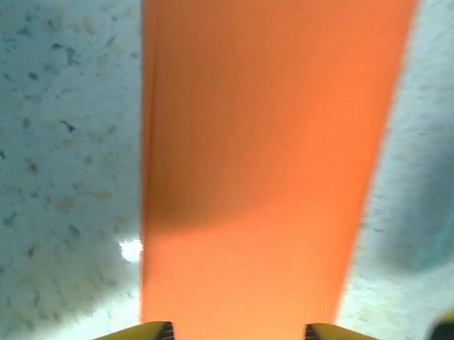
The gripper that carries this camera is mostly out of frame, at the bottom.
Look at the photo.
what's the forward distance to the paper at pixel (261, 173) from the fingertips along the approach axis
Roughly is fine.
4 cm
Where does the paper lie vertically with respect to the gripper's line of approach, according to the wrist camera? Roughly is fine.
3 cm up
